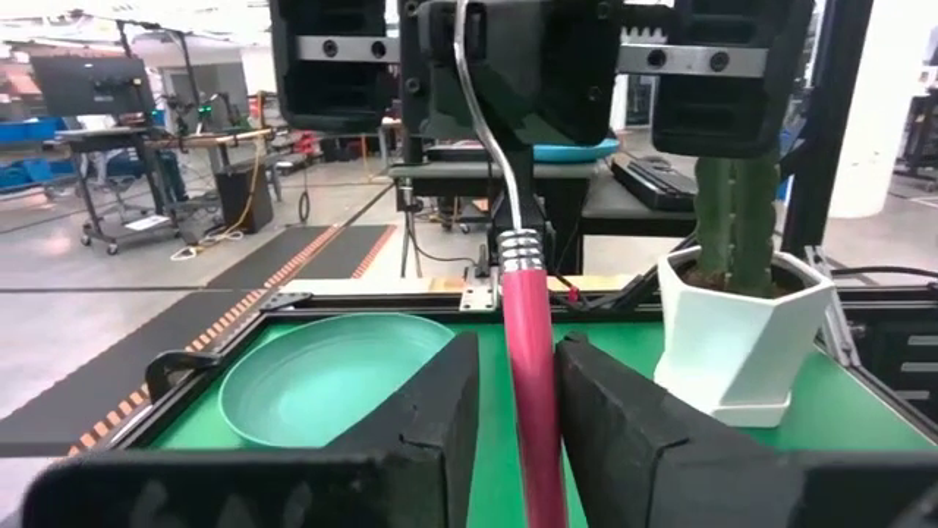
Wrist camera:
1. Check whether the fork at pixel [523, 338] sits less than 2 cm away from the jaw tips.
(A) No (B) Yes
(B)
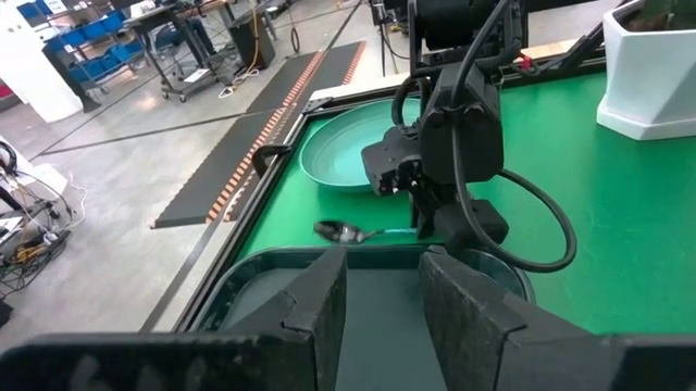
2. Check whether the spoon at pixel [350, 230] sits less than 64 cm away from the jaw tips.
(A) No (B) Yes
(B)
